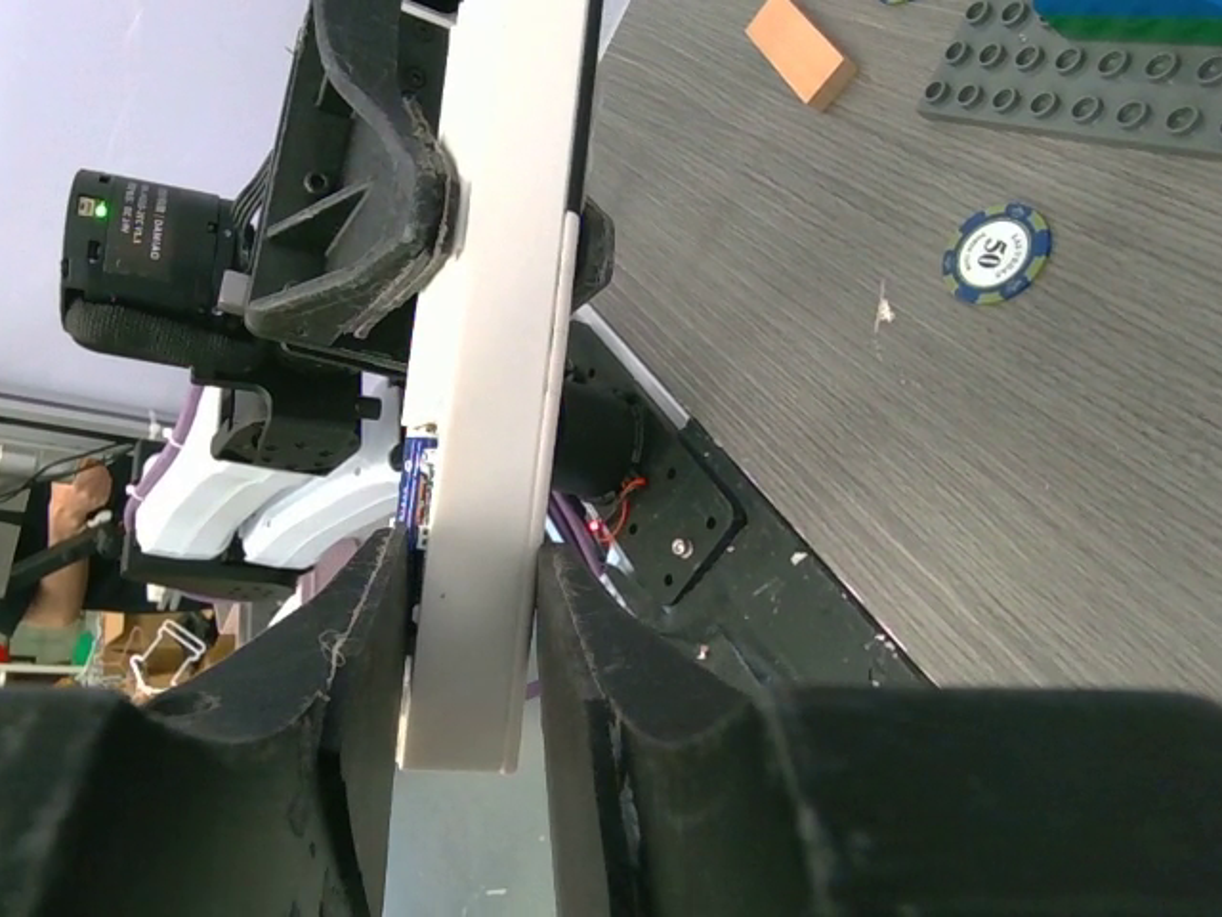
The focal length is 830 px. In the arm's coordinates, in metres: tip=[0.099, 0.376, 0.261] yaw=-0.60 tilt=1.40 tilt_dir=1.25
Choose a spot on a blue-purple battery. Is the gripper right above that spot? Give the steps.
Blue-purple battery: at (415, 501)
Where the gripper would land: (1105, 657)
Error right in the picture ≈ -0.004 m
Error up in the picture ≈ 0.009 m
Picture right, in the arm's axes = (cos(yaw), sin(yaw)) = (cos(-0.60), sin(-0.60)) = (0.825, -0.565)
Picture up, in the arm's axes = (-sin(yaw), cos(yaw)) = (0.565, 0.825)
Move = error right * picture right + error up * picture up = -0.004 * (0.825, -0.565) + 0.009 * (0.565, 0.825) = (0.002, 0.010) m
New position = tip + move = (0.099, 0.376) + (0.002, 0.010) = (0.101, 0.386) m
Distance to move = sqrt(0.002^2 + 0.010^2) = 0.010 m
Lined up (within 0.02 m)? 0.010 < 0.02, so yes
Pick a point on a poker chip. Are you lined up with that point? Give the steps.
Poker chip: at (999, 249)
Where the gripper would land: (1105, 657)
Error right in the picture ≈ 0.003 m
Error up in the picture ≈ 0.156 m
Picture right, in the arm's axes = (cos(yaw), sin(yaw)) = (cos(-0.60), sin(-0.60)) = (0.825, -0.565)
Picture up, in the arm's axes = (-sin(yaw), cos(yaw)) = (0.565, 0.825)
Move = error right * picture right + error up * picture up = 0.003 * (0.825, -0.565) + 0.156 * (0.565, 0.825) = (0.091, 0.127) m
New position = tip + move = (0.099, 0.376) + (0.091, 0.127) = (0.190, 0.503) m
Distance to move = sqrt(0.091^2 + 0.127^2) = 0.156 m
Lined up (within 0.02 m)? 0.156 >= 0.02, so no
